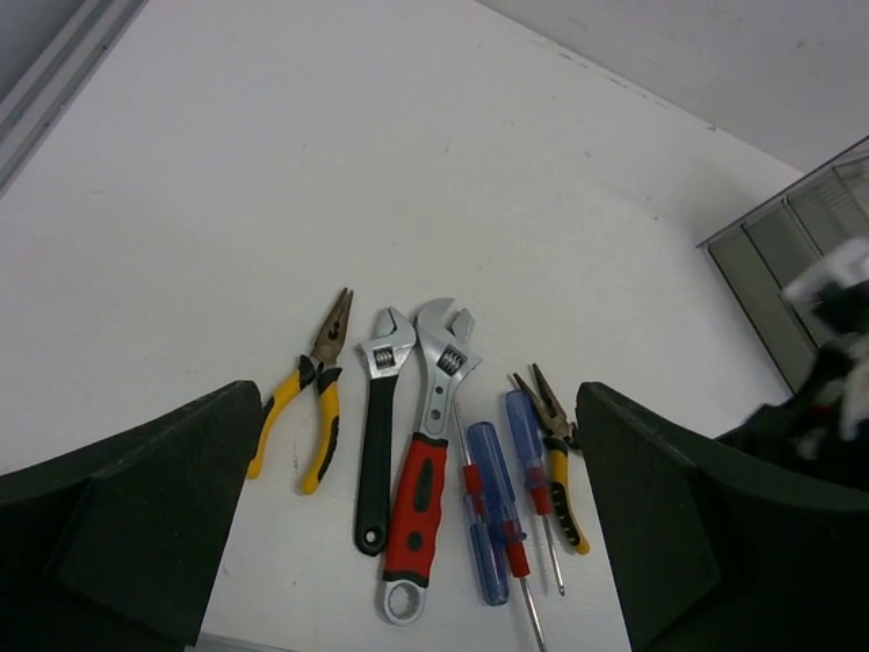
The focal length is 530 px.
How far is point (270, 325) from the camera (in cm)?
40.8
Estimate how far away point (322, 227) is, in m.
0.45
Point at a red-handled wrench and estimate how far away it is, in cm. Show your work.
Position in the image: (451, 360)
Edges: (412, 620), (450, 328)
Apparent size = sqrt((450 - 412)**2 + (620 - 328)**2) = 294 px
Real size ~ 22.1 cm
Distance = focal length * real size / apparent size = 530 * 22.1 / 294 = 39.8 cm
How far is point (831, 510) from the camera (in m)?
0.06
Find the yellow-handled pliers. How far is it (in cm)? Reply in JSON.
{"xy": [318, 367], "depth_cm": 40.1}
